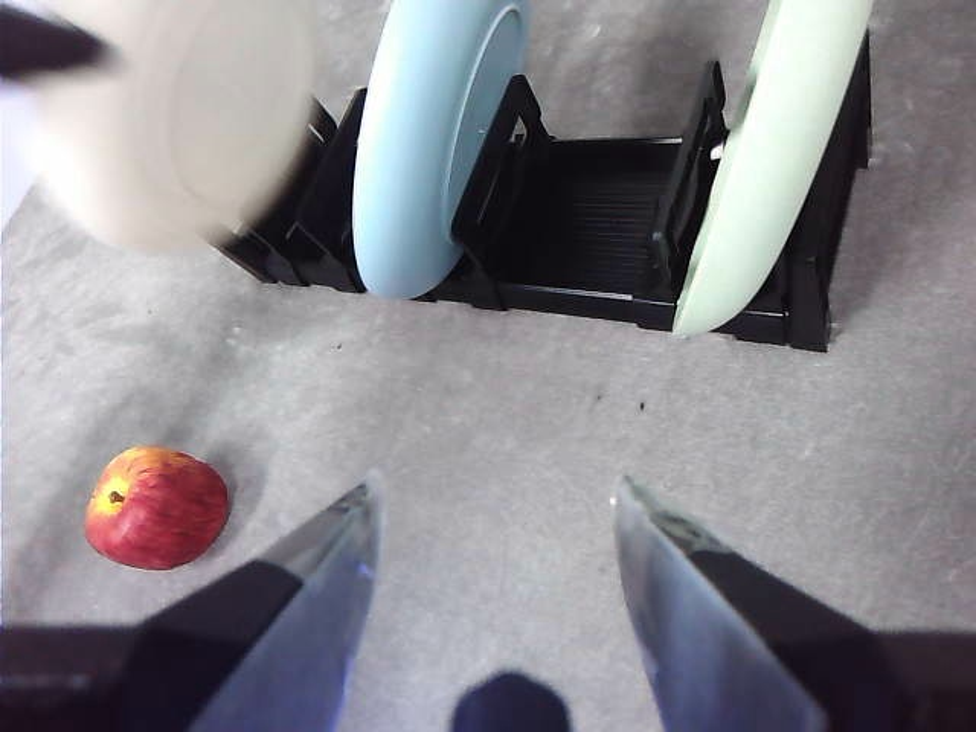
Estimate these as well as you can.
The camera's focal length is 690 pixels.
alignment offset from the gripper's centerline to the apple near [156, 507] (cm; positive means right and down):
-19.2, 14.3
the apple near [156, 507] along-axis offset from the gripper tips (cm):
21.8
